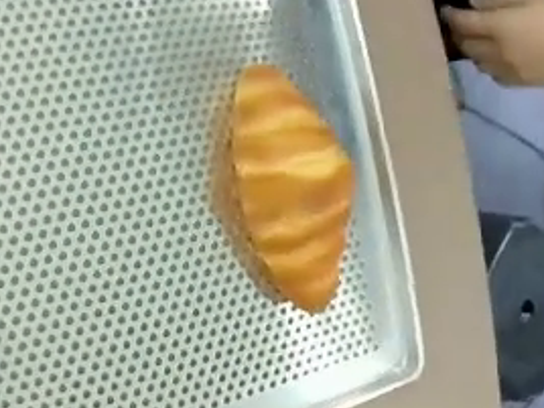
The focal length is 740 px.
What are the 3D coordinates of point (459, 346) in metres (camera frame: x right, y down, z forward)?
(0.139, 0.101, 0.519)

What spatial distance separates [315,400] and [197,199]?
0.148 meters

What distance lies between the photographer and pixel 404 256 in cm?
48.1

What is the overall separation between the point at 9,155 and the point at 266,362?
0.640 ft

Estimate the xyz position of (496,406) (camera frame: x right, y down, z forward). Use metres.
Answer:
(0.178, 0.152, 0.538)

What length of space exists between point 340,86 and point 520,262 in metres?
0.855

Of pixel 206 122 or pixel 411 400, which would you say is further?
pixel 411 400

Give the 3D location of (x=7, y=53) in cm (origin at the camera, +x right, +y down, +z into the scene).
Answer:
(-13.9, -8.2, 36.9)

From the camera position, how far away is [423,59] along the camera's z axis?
1.696ft

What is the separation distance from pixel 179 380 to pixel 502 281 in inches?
35.64

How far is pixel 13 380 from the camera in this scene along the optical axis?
0.359 m

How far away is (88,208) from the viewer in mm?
387

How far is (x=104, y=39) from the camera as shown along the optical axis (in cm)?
39.8

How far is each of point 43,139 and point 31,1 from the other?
0.078m

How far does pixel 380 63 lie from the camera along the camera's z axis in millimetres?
497

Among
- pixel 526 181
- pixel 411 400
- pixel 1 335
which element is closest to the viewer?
pixel 1 335

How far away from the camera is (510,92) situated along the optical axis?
72.50 inches

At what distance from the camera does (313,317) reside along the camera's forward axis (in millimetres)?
455

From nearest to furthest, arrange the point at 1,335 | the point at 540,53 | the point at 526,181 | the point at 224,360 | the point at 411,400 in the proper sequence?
the point at 1,335
the point at 224,360
the point at 411,400
the point at 540,53
the point at 526,181

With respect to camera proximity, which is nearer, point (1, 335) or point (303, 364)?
point (1, 335)

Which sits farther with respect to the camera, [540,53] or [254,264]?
[540,53]

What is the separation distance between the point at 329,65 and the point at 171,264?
169mm

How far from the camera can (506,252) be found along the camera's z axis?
1.202 metres
